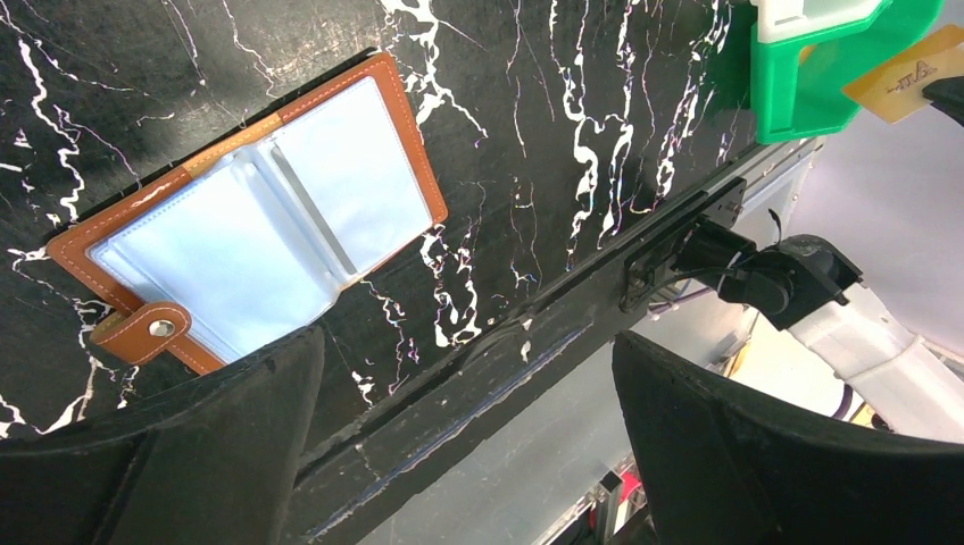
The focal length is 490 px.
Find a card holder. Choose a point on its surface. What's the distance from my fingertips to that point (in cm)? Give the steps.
Where the fingertips would meet: at (465, 336), depth: about 14.9 cm
Card holder: at (235, 246), depth: about 21.9 cm
Forward = object depth - fingertip depth = 21.9 - 14.9 = 7.0 cm
Right of the fingertips: about -10.4 cm
Down from the fingertips: about -3.1 cm
Straight-line distance = sqrt(forward^2 + right^2 + down^2) = sqrt(7.0^2 + (-10.4)^2 + (-3.1)^2) = 12.9 cm
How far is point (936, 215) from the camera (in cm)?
57.3
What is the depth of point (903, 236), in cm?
61.5
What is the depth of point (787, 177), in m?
0.639
